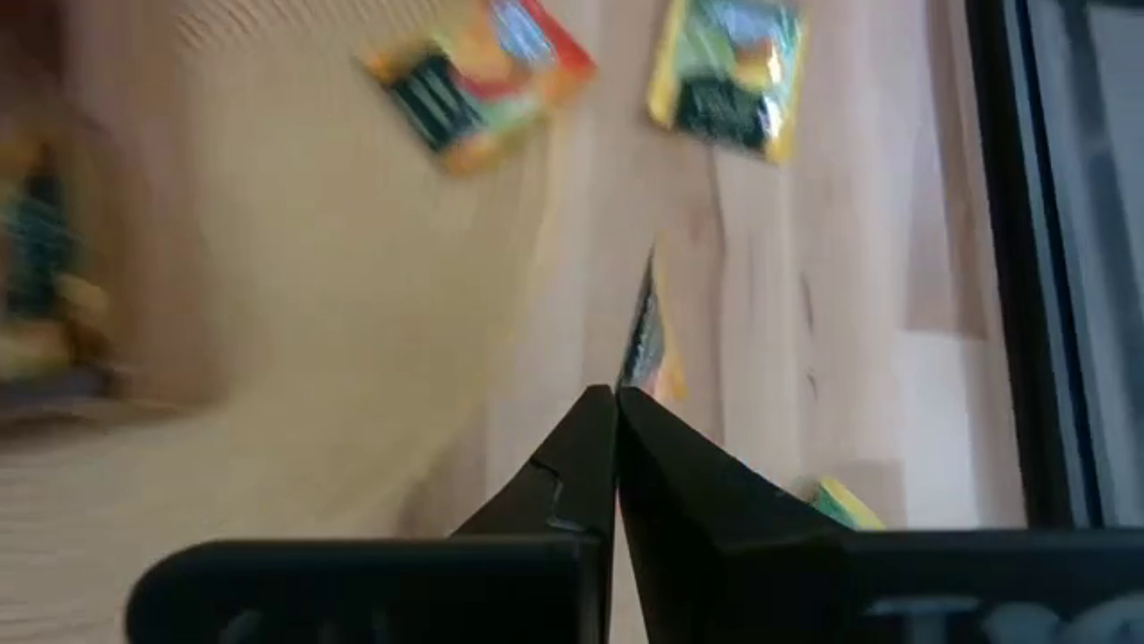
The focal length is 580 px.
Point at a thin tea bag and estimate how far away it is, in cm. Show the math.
Location: (728, 61)
Endpoints: (656, 65), (798, 84)
Size in the image = sqrt((798 - 656)^2 + (84 - 65)^2) = 143 px
True size ≈ 6.5 cm
Distance = focal length * true size / size in the image = 580 * 6.5 / 143 = 26.4 cm
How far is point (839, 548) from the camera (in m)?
0.038
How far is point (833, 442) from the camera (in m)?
0.228
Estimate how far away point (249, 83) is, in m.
0.224
